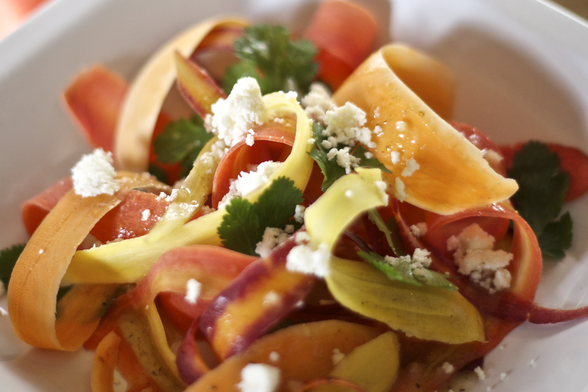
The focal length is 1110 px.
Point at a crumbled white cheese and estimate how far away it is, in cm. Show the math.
Pixel: (480, 259)
Opposite edges: (459, 235), (507, 288)
Span in the image = √((507 − 459)² + (288 − 235)²) = 72 px
Actual span ≈ 2.0 cm
Distance = focal length × actual span / span in the image = 1110 × 2.0 / 72 = 30.8 cm
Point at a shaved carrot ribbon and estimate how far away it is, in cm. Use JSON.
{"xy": [225, 379], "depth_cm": 28.4}
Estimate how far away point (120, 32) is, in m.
0.391
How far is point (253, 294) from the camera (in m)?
0.289
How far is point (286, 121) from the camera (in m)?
0.325
